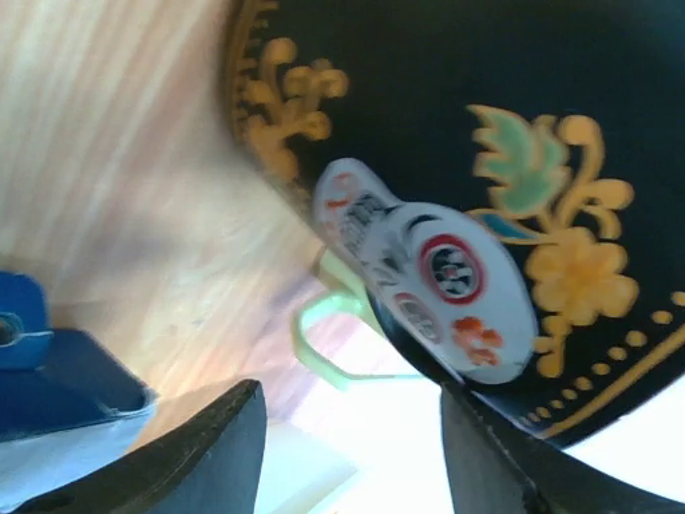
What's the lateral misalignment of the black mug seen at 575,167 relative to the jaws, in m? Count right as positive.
0.044
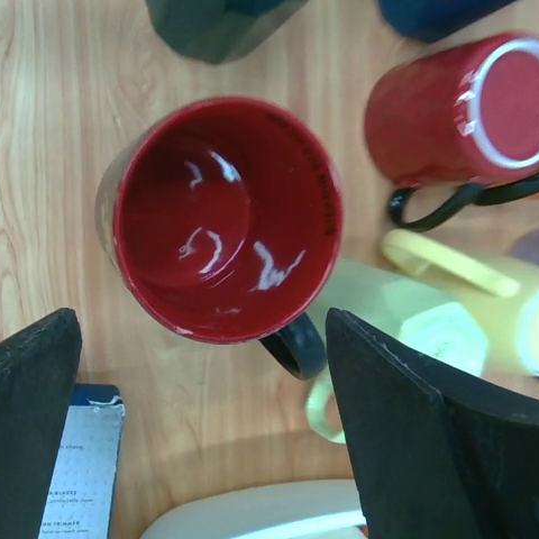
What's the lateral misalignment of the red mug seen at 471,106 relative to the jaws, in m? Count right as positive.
0.148
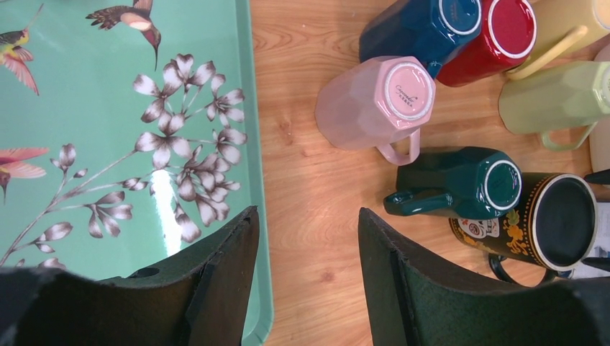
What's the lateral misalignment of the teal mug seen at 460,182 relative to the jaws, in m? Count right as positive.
0.140
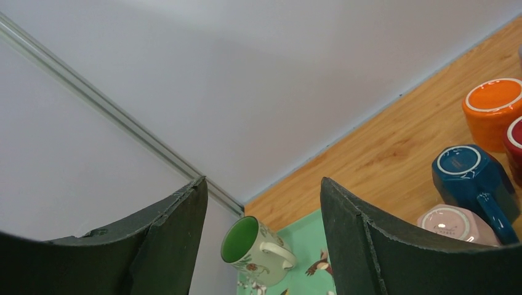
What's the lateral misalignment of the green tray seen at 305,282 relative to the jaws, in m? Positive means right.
0.075
